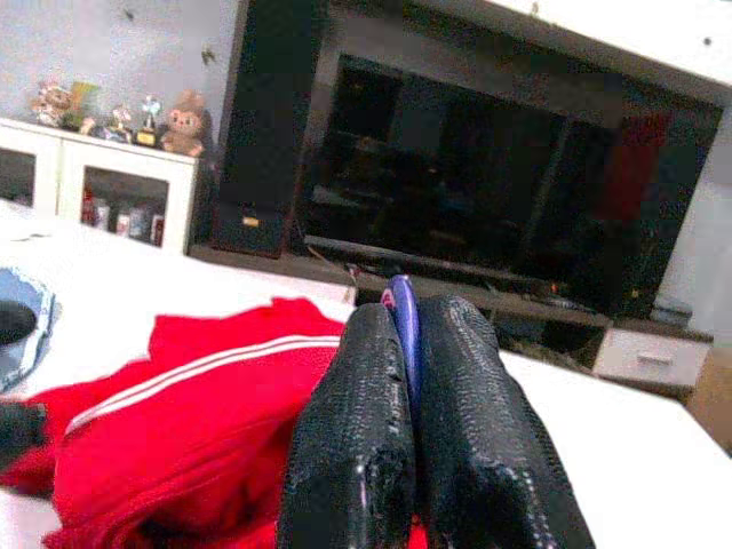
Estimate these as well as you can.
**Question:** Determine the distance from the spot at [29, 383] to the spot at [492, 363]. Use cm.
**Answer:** Roughly 45.6 cm

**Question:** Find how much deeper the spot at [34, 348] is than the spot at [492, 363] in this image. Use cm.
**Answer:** Roughly 38.6 cm

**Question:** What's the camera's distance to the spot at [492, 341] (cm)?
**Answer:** Roughly 8.1 cm

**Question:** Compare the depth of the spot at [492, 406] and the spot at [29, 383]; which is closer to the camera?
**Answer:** The spot at [492, 406]

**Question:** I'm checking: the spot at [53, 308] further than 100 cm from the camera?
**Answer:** No

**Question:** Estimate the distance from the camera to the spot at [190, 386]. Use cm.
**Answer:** Roughly 22.2 cm

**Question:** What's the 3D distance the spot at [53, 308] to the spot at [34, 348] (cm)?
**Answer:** Roughly 12.3 cm

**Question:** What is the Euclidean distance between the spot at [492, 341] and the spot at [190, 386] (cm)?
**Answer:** Roughly 18.2 cm

